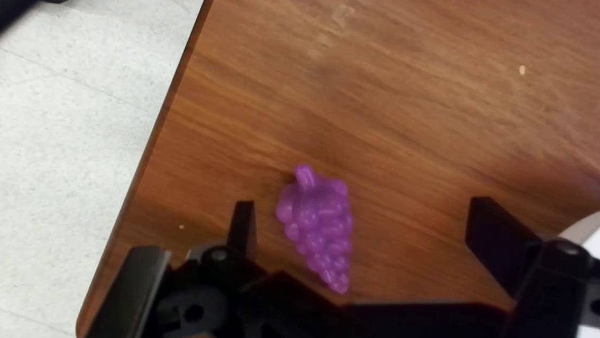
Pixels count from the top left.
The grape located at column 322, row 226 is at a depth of 20.9 cm.
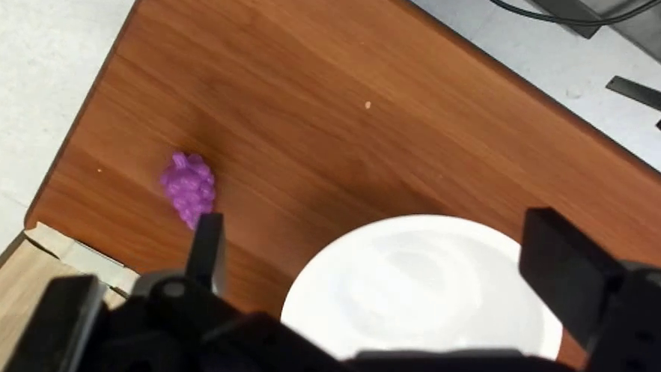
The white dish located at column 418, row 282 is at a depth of 49.0 cm.
